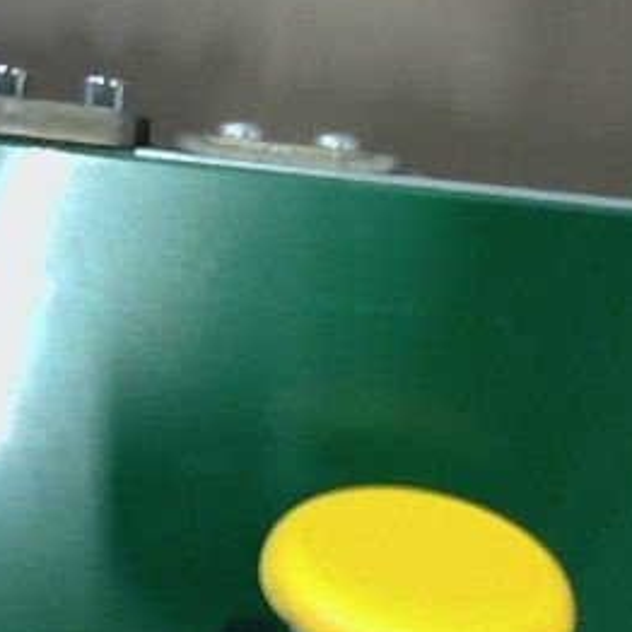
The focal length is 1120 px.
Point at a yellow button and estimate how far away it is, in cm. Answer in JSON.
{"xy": [430, 597], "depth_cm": 13.5}
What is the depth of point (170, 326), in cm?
16.9
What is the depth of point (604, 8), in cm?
23.4
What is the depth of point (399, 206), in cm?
16.8
